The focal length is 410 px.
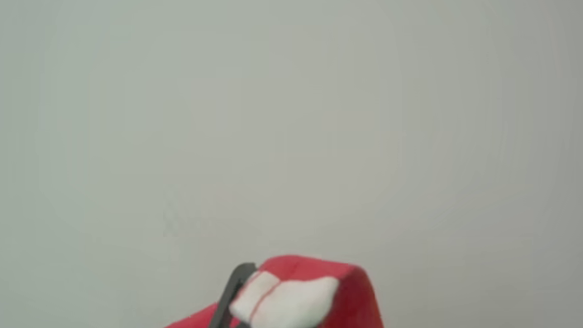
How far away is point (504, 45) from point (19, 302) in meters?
0.67

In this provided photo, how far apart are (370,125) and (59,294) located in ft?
1.55

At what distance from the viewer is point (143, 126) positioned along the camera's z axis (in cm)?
40.8

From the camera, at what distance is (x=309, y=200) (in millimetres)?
381

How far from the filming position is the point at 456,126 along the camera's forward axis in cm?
32.8

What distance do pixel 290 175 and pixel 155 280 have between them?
8.84 inches

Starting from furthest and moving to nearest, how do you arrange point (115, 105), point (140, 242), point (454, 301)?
1. point (140, 242)
2. point (115, 105)
3. point (454, 301)

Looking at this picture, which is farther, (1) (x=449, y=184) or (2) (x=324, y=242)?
(2) (x=324, y=242)

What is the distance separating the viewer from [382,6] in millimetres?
320

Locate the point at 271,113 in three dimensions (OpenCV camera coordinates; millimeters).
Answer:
(-18, -44, 367)

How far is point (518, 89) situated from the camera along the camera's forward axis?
31.0 centimetres

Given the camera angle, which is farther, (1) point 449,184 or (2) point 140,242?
(2) point 140,242

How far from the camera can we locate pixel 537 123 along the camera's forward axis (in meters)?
0.31

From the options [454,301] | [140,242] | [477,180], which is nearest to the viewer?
[477,180]

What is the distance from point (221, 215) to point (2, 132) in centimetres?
28.5

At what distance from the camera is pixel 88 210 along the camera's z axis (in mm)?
463

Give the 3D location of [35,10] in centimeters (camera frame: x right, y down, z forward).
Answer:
(-25.4, -15.2, 40.3)

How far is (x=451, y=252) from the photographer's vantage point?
0.36m

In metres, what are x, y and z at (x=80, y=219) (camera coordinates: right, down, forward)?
(-0.254, 0.066, 0.469)

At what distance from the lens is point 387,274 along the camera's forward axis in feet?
1.25

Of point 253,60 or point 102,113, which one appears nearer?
point 253,60

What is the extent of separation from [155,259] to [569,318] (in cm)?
41.4

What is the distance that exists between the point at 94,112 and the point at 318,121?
23.6cm
